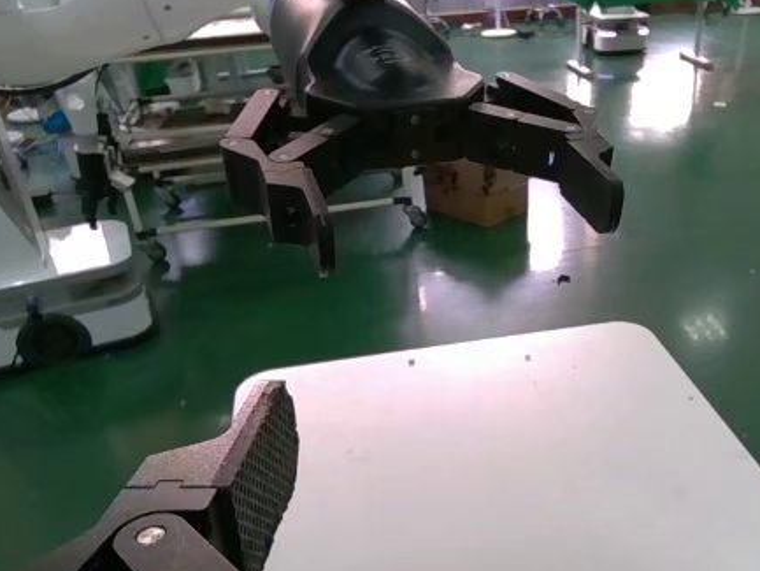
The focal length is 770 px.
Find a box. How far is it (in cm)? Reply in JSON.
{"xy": [474, 194], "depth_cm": 295.4}
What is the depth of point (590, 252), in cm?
275.8
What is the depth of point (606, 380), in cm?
96.6
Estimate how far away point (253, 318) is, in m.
2.411
